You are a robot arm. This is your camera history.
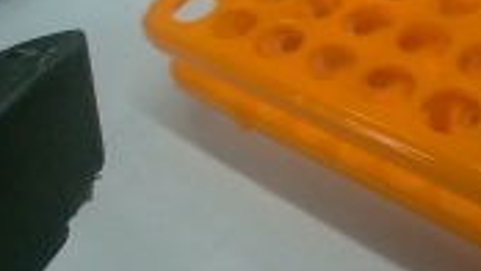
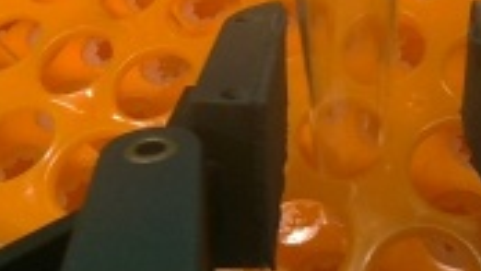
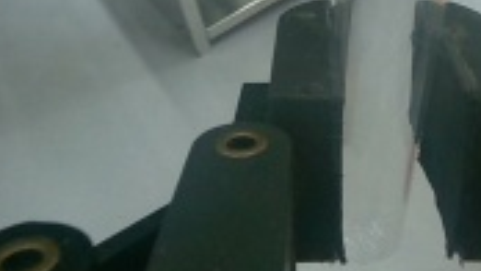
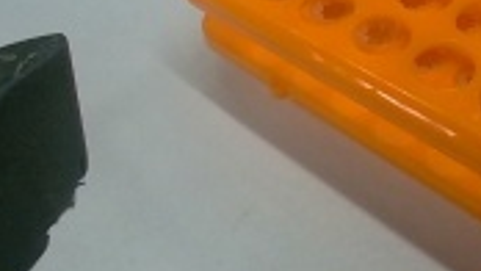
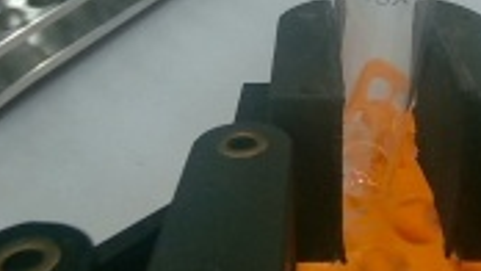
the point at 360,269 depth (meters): 0.201
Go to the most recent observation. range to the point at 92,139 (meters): 0.324
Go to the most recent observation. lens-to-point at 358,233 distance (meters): 0.209
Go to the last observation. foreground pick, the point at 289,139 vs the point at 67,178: point at 289,139
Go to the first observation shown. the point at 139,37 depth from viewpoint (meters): 0.312
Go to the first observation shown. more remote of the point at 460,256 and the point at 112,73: point at 112,73
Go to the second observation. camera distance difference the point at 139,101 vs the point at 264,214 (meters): 0.056
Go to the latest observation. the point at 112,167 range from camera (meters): 0.311
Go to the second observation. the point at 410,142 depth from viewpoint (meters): 0.109
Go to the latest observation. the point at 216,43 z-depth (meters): 0.354
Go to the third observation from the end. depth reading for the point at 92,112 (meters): 0.276
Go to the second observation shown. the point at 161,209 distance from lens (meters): 0.065
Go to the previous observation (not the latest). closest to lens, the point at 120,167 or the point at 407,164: point at 407,164
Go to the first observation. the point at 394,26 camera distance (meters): 0.196
